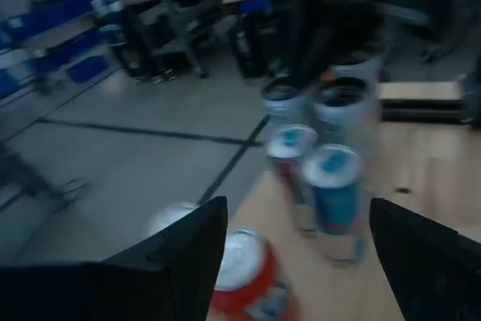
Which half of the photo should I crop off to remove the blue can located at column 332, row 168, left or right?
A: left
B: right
B
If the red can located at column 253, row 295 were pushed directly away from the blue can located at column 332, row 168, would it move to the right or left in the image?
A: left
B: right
A
